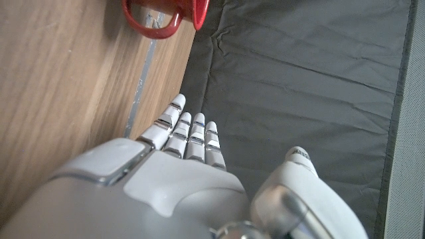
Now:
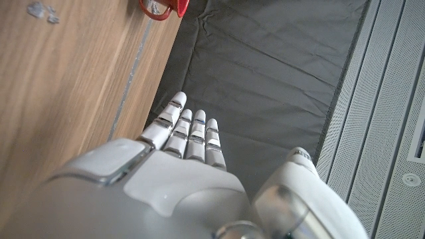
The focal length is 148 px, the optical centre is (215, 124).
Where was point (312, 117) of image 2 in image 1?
[369, 137]
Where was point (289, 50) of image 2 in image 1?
[326, 57]
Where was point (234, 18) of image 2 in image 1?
[254, 31]
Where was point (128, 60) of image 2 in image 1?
[120, 108]
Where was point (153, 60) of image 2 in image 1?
[162, 96]
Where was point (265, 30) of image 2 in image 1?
[292, 38]
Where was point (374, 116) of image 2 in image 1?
out of view
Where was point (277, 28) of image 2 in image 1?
[307, 34]
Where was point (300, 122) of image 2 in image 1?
[354, 145]
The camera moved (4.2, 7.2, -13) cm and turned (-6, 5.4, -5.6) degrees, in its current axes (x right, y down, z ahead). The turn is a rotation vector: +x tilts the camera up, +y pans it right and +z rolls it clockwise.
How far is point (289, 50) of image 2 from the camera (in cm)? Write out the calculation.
Same point in image 1: (326, 57)
Lens distortion: small, but non-square pixels can throw off triangulation
Depth ≈ 72.0 cm
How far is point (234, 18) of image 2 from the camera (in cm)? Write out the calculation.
Same point in image 1: (254, 31)
Lens distortion: small, but non-square pixels can throw off triangulation
Depth ≈ 65.5 cm
